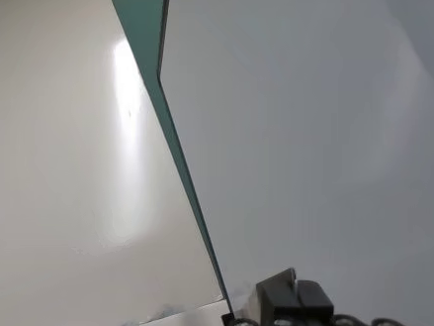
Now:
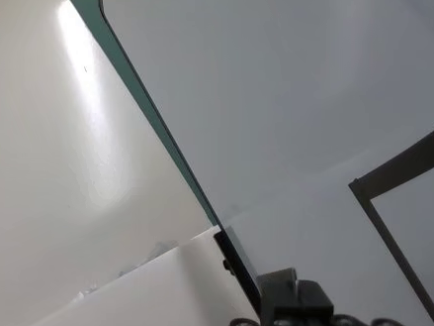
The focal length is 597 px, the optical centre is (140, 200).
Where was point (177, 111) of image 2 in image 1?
[213, 189]
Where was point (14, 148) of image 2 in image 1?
[44, 176]
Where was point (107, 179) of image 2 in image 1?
[128, 227]
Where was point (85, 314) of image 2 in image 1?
out of view
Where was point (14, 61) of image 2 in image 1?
[62, 92]
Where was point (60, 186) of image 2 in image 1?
[81, 224]
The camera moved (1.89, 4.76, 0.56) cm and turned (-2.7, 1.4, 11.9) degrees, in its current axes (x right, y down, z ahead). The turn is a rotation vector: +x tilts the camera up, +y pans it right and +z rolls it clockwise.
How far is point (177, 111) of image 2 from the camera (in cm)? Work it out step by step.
Match in image 1: (213, 189)
Lens distortion: small
Without the rotation = (213, 189) rotated by (2.7, -1.4, -11.9) degrees = (192, 148)
Shift in y = 148 - 111 = 37 px
Pixels from centre = 148 - 200 = -52 px
Depth = (focal length * move down - pixels from centre * move ahead) / shift = (597 * 4.76 - (-52) * 0.56) / 37 = (2841.72 - (-29.12)) / 37 = 2870.84 / 37 = 77.6 cm
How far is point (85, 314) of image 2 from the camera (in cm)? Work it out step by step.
Match in image 1: out of view, so can't triangulate
Estimated depth ≈ 105.0 cm
